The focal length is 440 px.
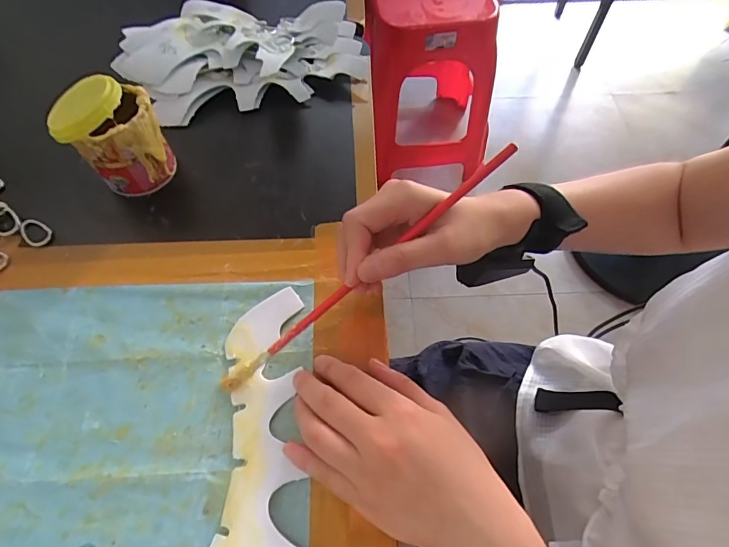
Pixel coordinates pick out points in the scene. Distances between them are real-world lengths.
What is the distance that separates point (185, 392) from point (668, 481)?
308mm

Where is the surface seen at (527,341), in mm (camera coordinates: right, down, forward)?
(423, 177, 1133)

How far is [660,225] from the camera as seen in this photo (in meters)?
0.364

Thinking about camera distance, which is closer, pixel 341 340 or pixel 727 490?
pixel 727 490

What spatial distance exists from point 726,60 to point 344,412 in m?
2.188

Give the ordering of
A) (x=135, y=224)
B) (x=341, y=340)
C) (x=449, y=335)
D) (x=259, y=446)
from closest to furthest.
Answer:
1. (x=259, y=446)
2. (x=341, y=340)
3. (x=135, y=224)
4. (x=449, y=335)

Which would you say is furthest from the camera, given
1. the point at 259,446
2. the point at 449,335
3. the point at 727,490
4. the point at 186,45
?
the point at 449,335

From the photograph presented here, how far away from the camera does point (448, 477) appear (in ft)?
0.814

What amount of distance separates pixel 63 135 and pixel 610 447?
20.05 inches

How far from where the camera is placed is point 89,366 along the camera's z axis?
1.045 ft

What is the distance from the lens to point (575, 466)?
1.199 feet

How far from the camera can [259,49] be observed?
436 mm

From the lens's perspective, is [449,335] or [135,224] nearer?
[135,224]

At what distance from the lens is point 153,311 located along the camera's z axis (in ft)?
1.115

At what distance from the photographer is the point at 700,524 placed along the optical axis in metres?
0.227

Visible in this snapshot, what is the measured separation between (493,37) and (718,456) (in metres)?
1.141

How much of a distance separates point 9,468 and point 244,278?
19.6cm

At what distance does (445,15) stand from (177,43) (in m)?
0.793

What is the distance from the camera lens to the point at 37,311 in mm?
339

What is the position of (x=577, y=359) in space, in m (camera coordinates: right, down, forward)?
(0.222, 0.090, 0.454)

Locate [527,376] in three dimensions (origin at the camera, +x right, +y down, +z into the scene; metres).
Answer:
(0.177, 0.111, 0.473)

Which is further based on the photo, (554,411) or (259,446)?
(554,411)

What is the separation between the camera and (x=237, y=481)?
0.275m
